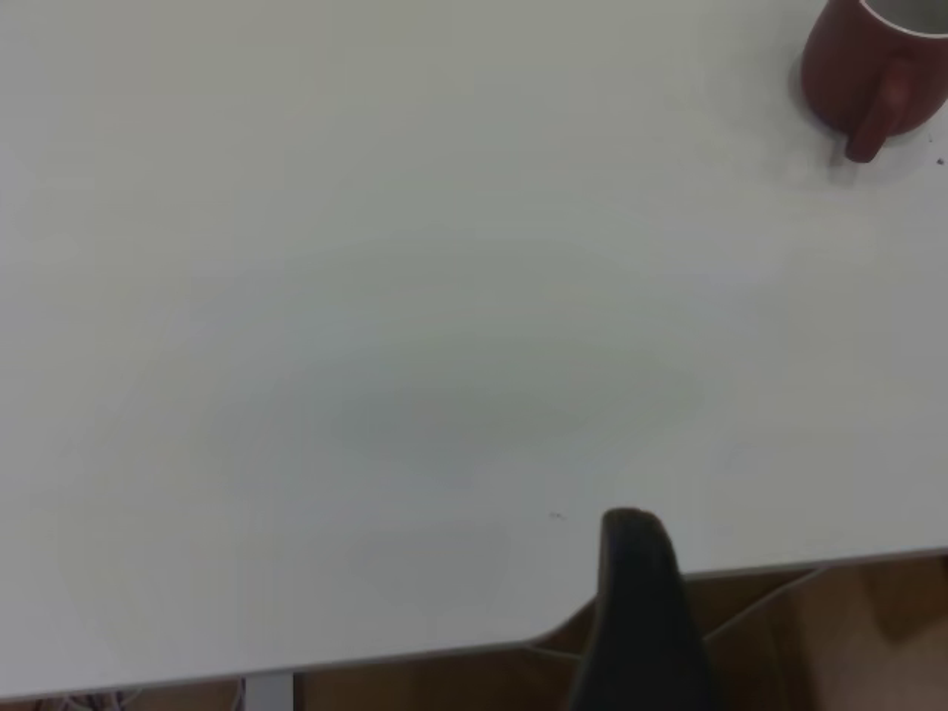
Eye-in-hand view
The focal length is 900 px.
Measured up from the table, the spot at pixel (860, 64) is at 5.9 centimetres.
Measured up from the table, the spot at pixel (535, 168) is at 0.0 centimetres.
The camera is 46.4 centimetres above the table.
